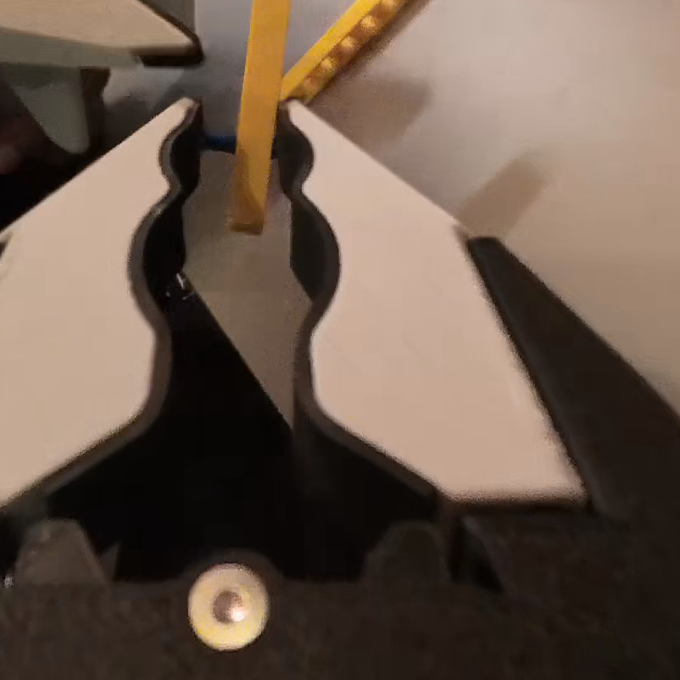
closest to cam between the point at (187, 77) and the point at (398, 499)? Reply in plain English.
Checking the point at (187, 77) against the point at (398, 499), the one with less depth is the point at (398, 499).
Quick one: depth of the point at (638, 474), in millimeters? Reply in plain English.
In this image, the depth of the point at (638, 474) is roughly 76 mm.
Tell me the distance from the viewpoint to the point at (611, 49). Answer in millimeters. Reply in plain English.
In this image, the depth of the point at (611, 49) is roughly 136 mm.
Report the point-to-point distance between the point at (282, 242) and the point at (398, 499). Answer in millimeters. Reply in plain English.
distance from the point at (282, 242) to the point at (398, 499) is roughly 118 mm
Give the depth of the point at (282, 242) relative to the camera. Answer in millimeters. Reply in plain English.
The distance from the camera to the point at (282, 242) comes out to 182 mm.
